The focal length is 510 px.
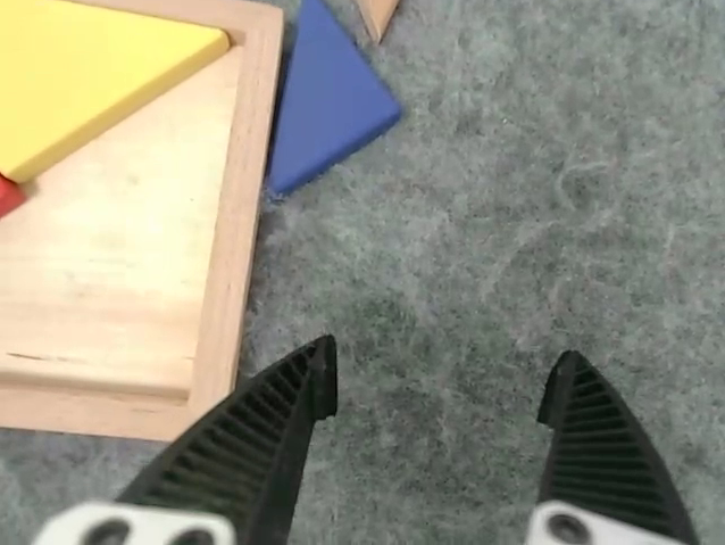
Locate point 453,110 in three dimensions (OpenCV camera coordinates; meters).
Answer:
(0.029, -0.051, 0.163)

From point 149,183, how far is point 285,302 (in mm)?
51

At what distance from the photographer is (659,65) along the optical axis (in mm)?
175

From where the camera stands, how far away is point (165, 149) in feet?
0.481

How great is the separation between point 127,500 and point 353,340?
80 millimetres

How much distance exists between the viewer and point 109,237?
0.142 meters

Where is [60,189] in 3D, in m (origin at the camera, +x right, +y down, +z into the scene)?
(-0.083, -0.023, 0.142)

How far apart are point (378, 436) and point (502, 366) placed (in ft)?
0.138

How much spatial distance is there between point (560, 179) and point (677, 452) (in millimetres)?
91

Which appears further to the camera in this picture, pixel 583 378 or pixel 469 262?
pixel 469 262

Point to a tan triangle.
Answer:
(377, 14)

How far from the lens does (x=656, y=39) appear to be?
0.176 m

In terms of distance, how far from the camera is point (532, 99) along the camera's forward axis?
0.547 feet

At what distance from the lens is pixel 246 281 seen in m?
0.141

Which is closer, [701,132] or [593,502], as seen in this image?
[593,502]

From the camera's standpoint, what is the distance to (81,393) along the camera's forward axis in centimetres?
13.4

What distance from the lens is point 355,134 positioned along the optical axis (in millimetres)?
150
